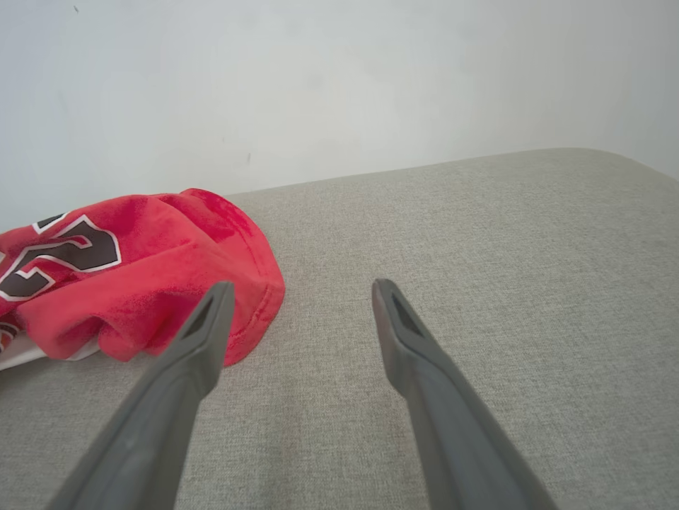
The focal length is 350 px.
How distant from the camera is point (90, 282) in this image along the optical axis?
0.567 feet

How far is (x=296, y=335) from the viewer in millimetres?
203

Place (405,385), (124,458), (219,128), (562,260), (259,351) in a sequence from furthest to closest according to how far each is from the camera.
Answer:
(219,128), (562,260), (259,351), (405,385), (124,458)

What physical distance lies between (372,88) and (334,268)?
1.270 feet

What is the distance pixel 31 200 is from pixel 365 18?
645mm

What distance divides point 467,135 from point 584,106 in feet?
0.588

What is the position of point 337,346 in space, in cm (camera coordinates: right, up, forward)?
(-0.1, -5.2, 19.4)

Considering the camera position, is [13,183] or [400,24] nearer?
[400,24]

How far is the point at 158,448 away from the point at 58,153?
69.8cm

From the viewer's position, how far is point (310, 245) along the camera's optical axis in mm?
281

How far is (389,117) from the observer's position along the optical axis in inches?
21.92

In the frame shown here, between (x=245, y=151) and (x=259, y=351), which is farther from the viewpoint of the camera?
(x=245, y=151)

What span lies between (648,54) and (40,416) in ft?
2.650

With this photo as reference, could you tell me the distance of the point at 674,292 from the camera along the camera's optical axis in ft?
0.680

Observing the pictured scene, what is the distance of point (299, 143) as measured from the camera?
569 millimetres

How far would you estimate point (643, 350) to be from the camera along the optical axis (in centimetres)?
17.6

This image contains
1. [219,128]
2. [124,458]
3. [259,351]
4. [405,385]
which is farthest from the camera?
[219,128]

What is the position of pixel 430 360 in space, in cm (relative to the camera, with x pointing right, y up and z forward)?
(2.1, -2.4, 7.8)

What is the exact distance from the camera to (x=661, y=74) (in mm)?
538

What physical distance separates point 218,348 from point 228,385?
0.105 m

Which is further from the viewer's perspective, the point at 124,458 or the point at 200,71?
the point at 200,71

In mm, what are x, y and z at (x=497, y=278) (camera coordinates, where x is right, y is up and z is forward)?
(102, -16, 228)

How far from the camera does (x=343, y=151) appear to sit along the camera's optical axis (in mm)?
579
